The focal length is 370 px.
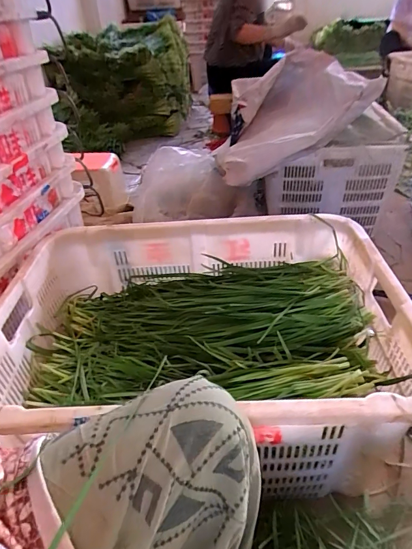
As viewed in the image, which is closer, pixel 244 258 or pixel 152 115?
pixel 244 258

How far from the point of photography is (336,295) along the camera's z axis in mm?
706

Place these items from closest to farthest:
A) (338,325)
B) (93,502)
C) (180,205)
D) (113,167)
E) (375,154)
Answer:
1. (93,502)
2. (338,325)
3. (375,154)
4. (180,205)
5. (113,167)

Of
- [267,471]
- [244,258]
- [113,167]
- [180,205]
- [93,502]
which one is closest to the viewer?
[93,502]

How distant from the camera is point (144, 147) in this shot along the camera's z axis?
2.30 m

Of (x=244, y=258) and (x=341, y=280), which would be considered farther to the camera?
(x=244, y=258)

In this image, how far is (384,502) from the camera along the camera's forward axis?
2.226ft

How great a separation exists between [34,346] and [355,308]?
2.001ft

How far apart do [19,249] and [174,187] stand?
777mm

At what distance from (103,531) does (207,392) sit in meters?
0.14

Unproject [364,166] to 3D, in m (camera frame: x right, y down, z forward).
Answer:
(0.529, -0.359, 1.223)

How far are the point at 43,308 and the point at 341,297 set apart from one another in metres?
0.60

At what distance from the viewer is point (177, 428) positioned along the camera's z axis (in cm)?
31.9

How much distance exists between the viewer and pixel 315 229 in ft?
2.68

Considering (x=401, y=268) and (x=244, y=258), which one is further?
(x=401, y=268)

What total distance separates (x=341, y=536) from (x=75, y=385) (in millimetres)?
535

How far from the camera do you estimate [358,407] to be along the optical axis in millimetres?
440

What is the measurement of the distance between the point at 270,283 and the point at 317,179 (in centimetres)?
63.5

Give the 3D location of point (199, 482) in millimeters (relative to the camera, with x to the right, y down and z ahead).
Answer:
(-6, 176, 312)

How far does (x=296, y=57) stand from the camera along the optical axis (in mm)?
1658

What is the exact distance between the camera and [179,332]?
0.73 meters

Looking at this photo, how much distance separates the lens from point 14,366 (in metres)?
0.65

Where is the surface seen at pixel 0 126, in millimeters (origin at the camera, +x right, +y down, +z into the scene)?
(-407, -294, 727)
